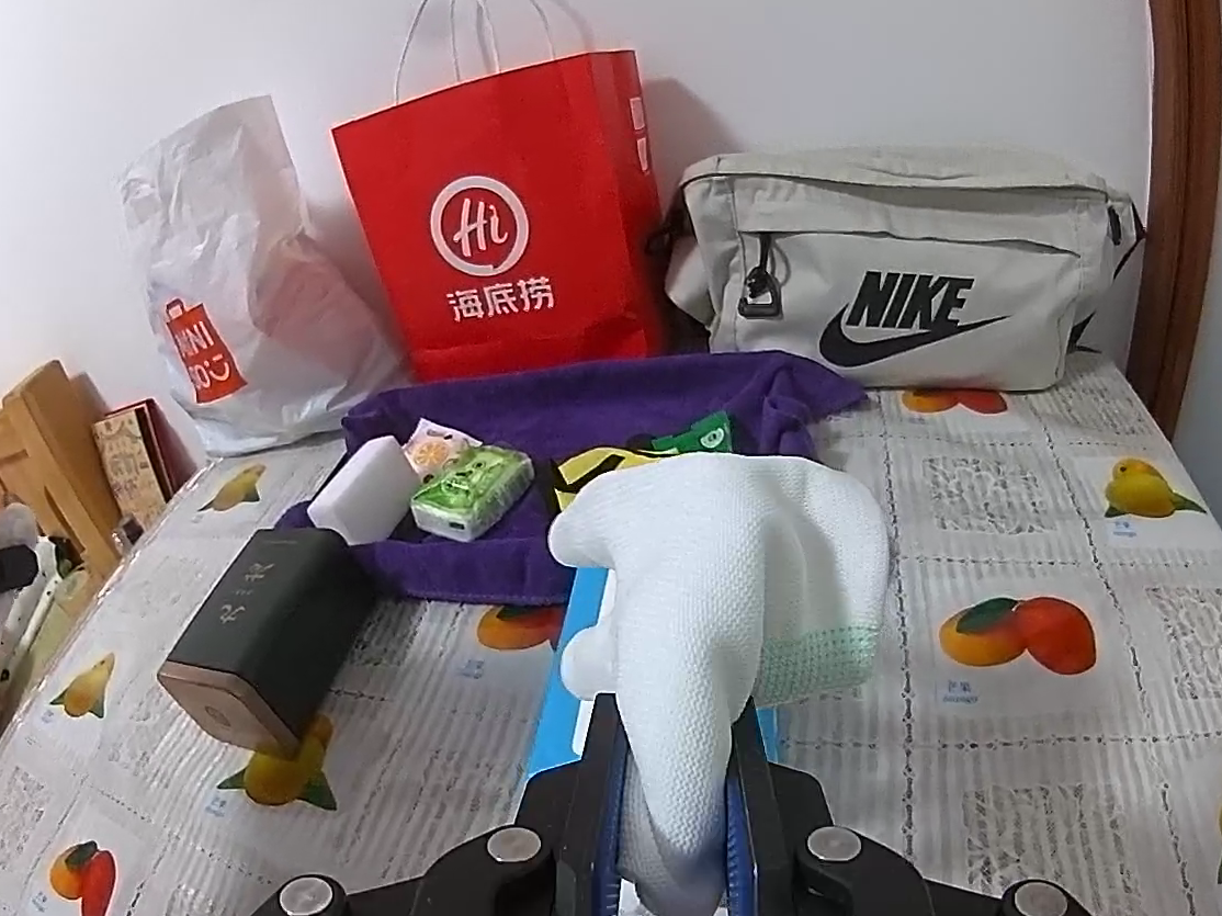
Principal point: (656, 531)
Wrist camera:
Identify the white cloth glove and give its position relative to the camera as x, y, z in cm, using the axes x right, y up, z backward.
(1.2, -0.4, -11.4)
Identify the green packet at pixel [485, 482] and give its position relative to the camera as x, y, z in cm, using the axes x right, y up, z backward.
(-12.2, 3.9, -42.7)
With axes x right, y up, z backward, give the vector in cm that goes from the camera to the beige Nike pouch.
(14.8, 19.8, -43.7)
